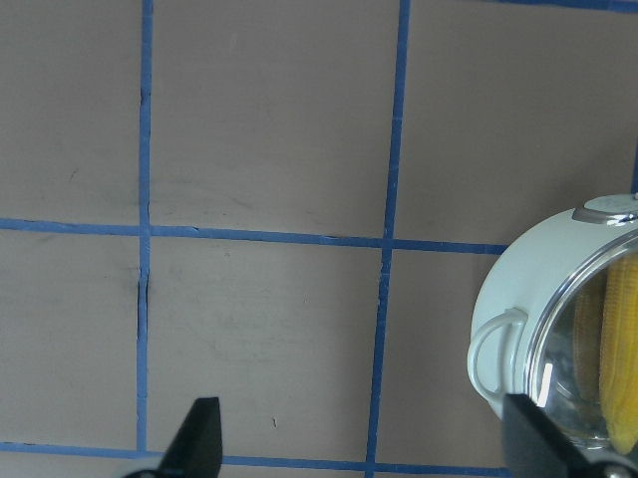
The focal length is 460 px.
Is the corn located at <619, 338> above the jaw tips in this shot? Yes
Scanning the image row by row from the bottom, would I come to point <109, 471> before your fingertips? Yes
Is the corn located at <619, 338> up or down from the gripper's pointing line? Down
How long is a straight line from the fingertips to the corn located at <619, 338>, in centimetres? Approximately 34.1 centimetres
